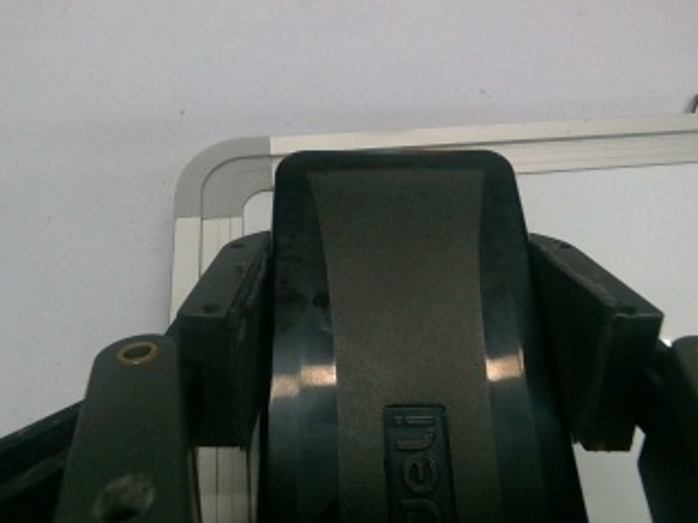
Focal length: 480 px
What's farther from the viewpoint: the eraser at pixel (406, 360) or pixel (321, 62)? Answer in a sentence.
Depth comparison of the eraser at pixel (406, 360) and pixel (321, 62): the farther is pixel (321, 62).
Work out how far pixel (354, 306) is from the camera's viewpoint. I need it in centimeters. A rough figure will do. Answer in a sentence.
Pixel (354, 306) has a depth from the camera of 8 cm.
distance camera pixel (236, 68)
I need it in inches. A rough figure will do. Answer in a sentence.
The estimated depth of pixel (236, 68) from the camera is 6 in.
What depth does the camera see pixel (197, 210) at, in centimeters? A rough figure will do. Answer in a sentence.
From where the picture was taken, pixel (197, 210) is about 12 cm away.
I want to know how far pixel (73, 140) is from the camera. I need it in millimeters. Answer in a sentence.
The depth of pixel (73, 140) is 146 mm.
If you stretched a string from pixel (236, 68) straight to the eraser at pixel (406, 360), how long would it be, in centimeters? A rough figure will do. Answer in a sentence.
A string stretched from pixel (236, 68) to the eraser at pixel (406, 360) would measure 13 cm.
